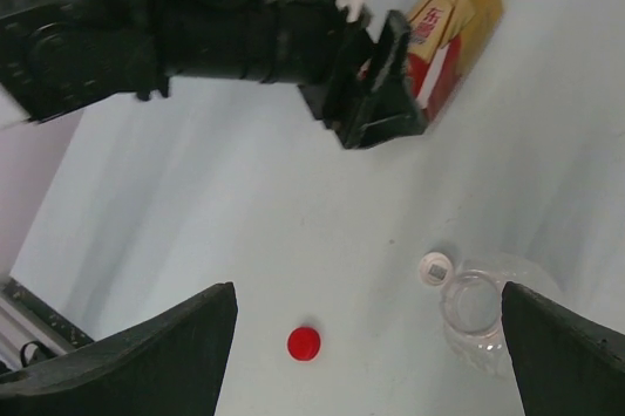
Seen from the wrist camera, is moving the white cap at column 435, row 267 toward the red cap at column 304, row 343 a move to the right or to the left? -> Left.
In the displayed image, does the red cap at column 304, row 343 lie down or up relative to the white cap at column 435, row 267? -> Down.
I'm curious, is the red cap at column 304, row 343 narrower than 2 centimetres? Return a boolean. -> False
